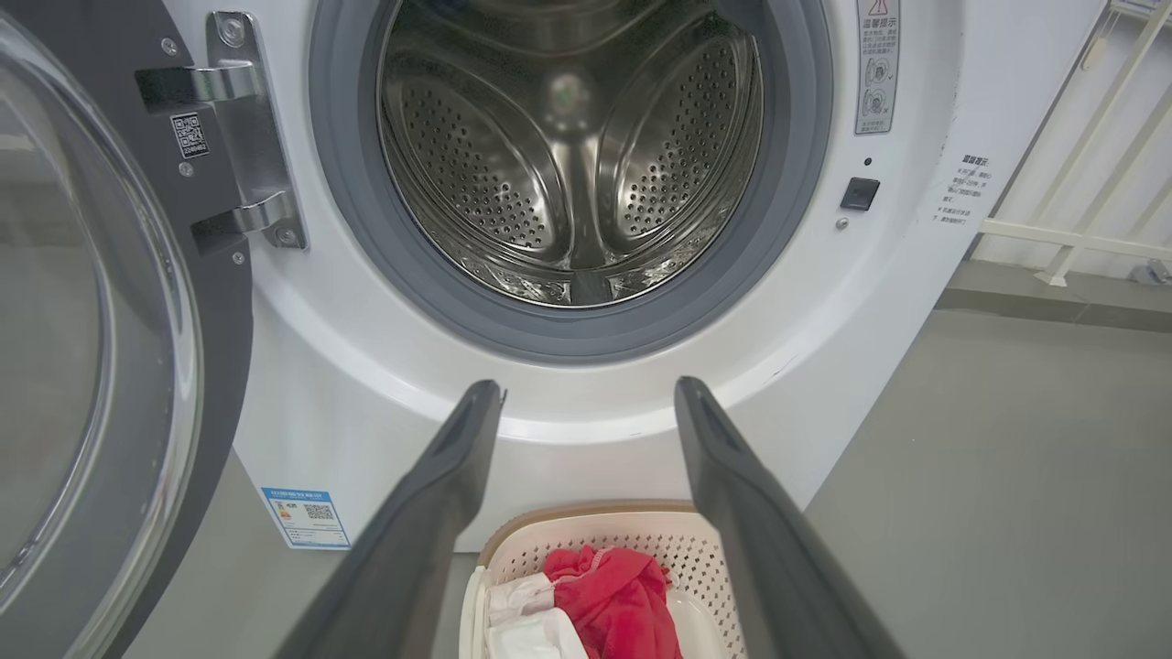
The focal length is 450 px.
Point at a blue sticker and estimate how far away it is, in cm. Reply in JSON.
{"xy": [303, 506], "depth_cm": 45.7}
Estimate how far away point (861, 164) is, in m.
0.30
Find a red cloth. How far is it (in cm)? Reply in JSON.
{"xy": [612, 582], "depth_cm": 39.5}
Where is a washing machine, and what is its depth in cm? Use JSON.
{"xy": [368, 202], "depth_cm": 30.1}
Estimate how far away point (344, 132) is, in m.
0.28
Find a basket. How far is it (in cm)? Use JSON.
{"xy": [656, 527], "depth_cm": 46.7}
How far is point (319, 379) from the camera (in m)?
0.36
